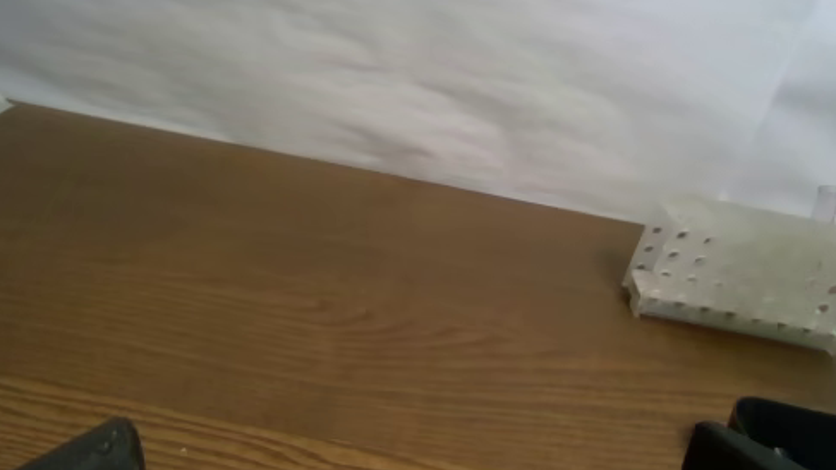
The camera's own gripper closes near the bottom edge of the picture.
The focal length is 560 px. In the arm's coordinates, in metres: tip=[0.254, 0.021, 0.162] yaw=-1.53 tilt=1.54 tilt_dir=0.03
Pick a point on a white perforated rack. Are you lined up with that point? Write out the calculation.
White perforated rack: pixel (742, 268)
Spot straight below the gripper: below the picture
Error right in the picture ≈ 0.275 m
Error up in the picture ≈ 0.337 m
Picture right, in the arm's axes = (cos(yaw), sin(yaw)) = (cos(-1.53), sin(-1.53)) = (0.041, -0.999)
Picture up, in the arm's axes = (-sin(yaw), cos(yaw)) = (0.999, 0.041)
Move = error right · picture right + error up · picture up = 0.275 · (0.041, -0.999) + 0.337 · (0.999, 0.041) = (0.348, -0.261) m
New position = tip + move = (0.254, 0.021) + (0.348, -0.261) = (0.602, -0.240) m
Length of the move = √(0.348² + (-0.261)²) = 0.435 m
Lined up (within 0.02 m)? 0.435 ≥ 0.02, so no
